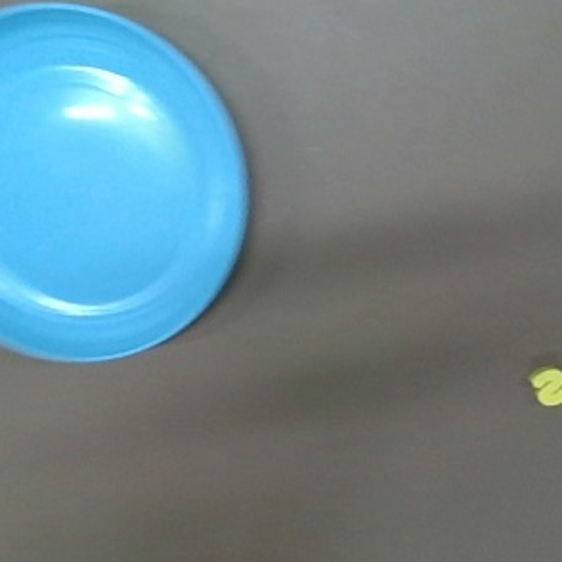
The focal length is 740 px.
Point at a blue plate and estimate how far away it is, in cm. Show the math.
Pixel: (65, 171)
Edge pixels: (65, 4), (65, 360)
Size in the image = 360 - 4 = 356 px
True size ≈ 20.0 cm
Depth = focal length · true size / size in the image = 740 · 20.0 / 356 = 41.6 cm
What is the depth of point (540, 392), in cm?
46.6
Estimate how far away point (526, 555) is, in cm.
50.3
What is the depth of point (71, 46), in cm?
40.4
